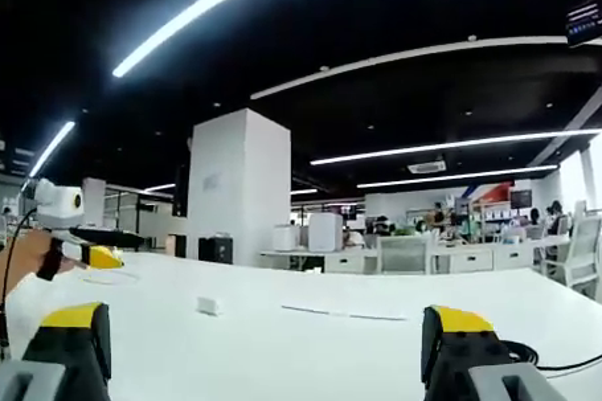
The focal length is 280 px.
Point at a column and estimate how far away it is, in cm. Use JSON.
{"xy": [240, 178], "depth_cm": 344.4}
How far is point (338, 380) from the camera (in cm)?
25.9
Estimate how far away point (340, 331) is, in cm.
43.7
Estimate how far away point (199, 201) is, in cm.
380.3
